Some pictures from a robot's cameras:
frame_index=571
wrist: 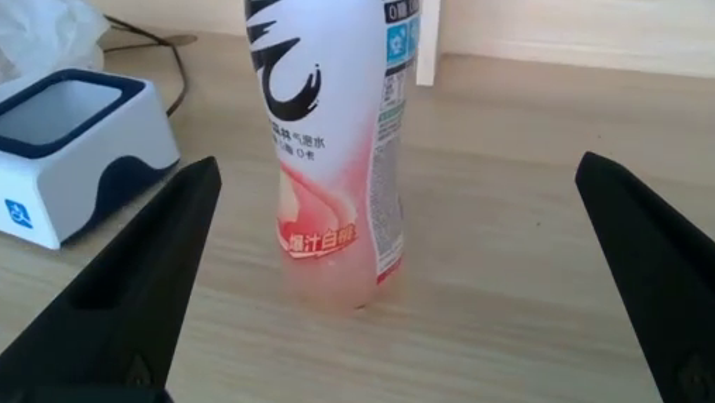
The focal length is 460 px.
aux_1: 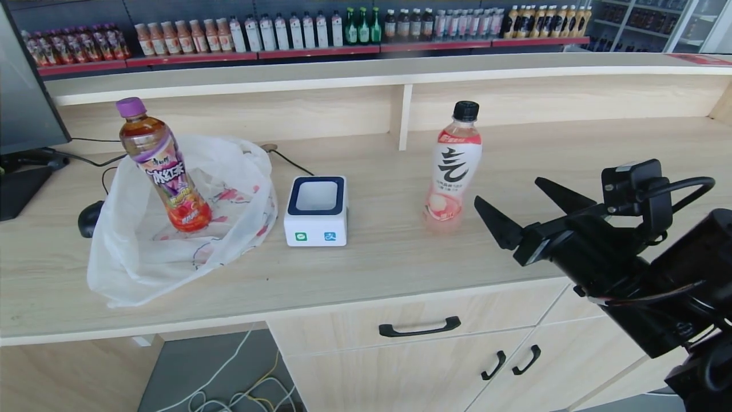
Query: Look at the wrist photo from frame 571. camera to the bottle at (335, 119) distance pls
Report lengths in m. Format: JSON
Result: {"estimate_m": 0.166}
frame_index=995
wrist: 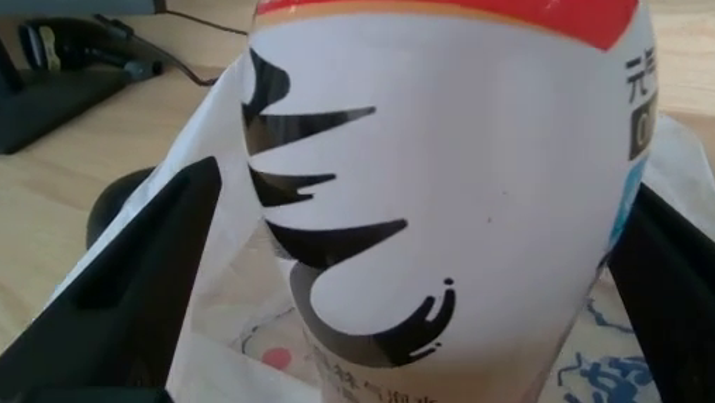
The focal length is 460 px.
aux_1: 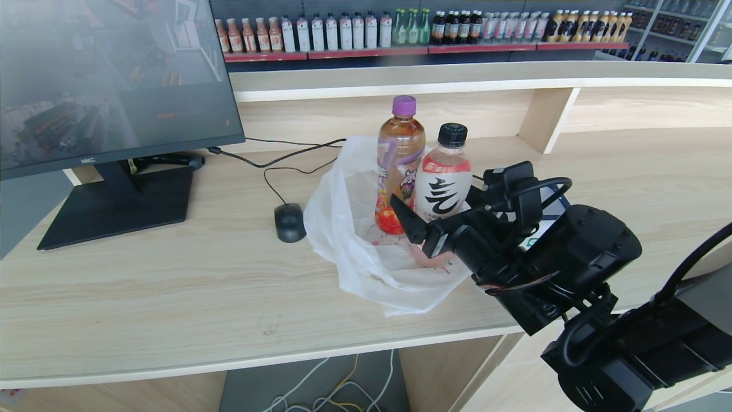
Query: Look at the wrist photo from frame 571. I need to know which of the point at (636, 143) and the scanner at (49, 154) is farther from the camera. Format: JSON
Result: {"estimate": "point at (636, 143)"}
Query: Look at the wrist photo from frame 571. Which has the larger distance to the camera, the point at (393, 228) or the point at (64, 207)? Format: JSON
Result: {"estimate": "point at (64, 207)"}
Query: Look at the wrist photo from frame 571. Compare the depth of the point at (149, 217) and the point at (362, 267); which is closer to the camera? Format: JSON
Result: {"estimate": "point at (149, 217)"}
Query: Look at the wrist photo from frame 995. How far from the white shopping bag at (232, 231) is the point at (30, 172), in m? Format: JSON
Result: {"estimate_m": 0.261}
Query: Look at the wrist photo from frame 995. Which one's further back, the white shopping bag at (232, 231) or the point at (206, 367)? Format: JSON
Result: {"estimate": "white shopping bag at (232, 231)"}
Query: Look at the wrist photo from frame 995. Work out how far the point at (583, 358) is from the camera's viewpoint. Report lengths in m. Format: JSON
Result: {"estimate_m": 0.202}
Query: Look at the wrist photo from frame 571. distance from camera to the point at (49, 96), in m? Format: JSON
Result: {"estimate_m": 0.316}
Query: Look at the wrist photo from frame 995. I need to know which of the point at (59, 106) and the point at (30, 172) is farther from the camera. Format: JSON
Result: {"estimate": "point at (59, 106)"}
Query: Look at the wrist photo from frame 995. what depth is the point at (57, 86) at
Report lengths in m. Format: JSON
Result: {"estimate_m": 0.507}
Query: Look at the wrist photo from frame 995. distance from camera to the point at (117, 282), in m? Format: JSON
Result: {"estimate_m": 0.082}
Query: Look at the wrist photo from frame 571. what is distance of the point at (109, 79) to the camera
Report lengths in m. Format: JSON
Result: {"estimate_m": 0.321}
